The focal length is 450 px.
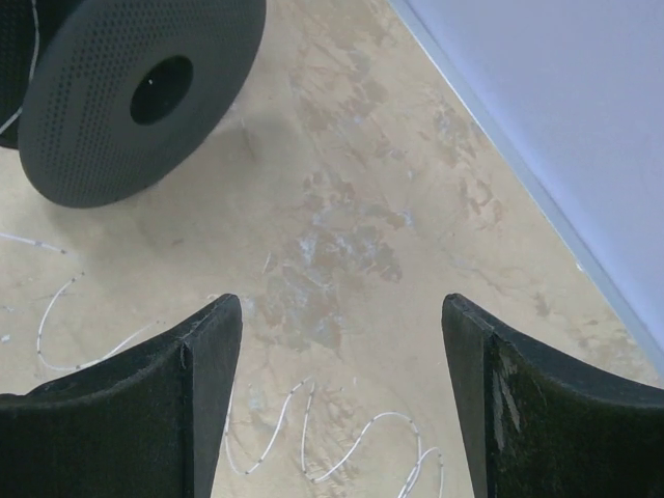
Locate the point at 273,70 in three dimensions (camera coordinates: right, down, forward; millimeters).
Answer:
(-57, -176, 447)

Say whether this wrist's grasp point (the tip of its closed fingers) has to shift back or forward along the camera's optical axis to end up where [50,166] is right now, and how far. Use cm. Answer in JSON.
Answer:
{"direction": "forward", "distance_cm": 12.4}

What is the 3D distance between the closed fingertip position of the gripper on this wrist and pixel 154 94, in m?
0.230

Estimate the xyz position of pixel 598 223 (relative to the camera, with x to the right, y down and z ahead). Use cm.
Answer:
(28.4, -2.7, 46.8)

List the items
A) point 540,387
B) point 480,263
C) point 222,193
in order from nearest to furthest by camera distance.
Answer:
point 540,387 → point 222,193 → point 480,263

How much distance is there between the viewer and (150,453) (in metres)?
0.081

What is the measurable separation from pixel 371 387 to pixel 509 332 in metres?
0.286

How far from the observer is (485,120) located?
1.614 ft

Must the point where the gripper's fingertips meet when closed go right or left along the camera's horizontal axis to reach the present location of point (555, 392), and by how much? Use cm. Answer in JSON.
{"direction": "right", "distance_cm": 3.2}

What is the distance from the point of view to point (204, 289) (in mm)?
369

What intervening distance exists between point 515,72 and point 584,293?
242 mm

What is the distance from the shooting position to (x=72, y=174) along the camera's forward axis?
292 millimetres

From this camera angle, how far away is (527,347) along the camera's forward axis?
0.314 ft

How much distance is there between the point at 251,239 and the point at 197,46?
159 mm

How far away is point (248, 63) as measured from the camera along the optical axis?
13.58 inches

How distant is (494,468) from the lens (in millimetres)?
98

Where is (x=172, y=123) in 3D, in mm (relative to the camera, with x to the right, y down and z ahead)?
(-114, -89, 326)

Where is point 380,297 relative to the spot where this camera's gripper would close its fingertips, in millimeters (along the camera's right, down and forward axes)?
(40, 25, 251)

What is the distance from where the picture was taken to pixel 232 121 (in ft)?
1.380

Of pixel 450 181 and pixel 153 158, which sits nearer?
pixel 153 158

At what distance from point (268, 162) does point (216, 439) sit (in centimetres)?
32.4

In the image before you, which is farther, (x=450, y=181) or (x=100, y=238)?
(x=450, y=181)

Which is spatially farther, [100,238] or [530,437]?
[100,238]

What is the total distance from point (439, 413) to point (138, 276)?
0.898 ft

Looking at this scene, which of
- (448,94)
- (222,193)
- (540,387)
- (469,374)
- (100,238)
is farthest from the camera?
(448,94)

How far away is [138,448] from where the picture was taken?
77 mm

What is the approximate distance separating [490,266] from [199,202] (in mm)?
278
